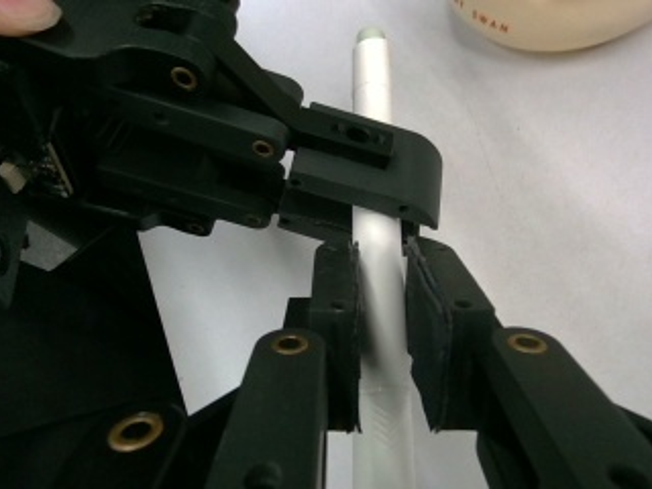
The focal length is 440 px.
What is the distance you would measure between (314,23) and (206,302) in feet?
0.524

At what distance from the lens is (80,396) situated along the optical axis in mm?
234

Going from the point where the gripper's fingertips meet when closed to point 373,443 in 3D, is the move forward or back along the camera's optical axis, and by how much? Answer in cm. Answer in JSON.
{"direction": "back", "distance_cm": 3.1}

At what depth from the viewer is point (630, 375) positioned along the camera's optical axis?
0.457ft

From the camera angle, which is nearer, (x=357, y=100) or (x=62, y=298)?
(x=357, y=100)

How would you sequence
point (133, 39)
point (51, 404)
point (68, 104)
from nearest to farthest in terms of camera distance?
point (133, 39) → point (68, 104) → point (51, 404)

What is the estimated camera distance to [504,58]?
0.194 m

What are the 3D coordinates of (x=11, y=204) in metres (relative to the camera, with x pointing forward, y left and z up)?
(0.124, 0.087, 0.011)

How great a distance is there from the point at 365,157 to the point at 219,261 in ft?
0.397

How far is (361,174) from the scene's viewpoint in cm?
10.8

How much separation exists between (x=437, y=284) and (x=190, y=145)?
87 mm

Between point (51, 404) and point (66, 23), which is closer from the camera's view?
point (66, 23)

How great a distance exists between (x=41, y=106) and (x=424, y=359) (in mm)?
100

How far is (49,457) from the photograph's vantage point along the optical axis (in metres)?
0.217

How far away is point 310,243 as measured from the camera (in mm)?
196

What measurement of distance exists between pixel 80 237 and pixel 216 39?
0.453 metres

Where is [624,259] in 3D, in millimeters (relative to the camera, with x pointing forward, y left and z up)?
(151, -105, -5)

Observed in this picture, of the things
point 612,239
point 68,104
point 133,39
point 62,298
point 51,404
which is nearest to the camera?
point 133,39

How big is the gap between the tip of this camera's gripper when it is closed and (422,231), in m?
0.074

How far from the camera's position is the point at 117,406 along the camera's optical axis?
23.7 centimetres

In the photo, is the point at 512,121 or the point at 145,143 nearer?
the point at 145,143

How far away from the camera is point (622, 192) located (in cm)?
15.8

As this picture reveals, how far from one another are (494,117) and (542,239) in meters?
0.058

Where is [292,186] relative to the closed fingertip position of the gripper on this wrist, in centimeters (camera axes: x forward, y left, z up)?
(-0.3, 2.1, 2.1)

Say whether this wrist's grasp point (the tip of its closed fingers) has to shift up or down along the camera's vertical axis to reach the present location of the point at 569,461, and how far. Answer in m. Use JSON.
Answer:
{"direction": "down", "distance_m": 0.016}

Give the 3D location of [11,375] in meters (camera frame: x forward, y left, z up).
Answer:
(0.231, 0.161, -0.067)

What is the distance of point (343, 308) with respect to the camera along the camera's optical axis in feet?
0.235
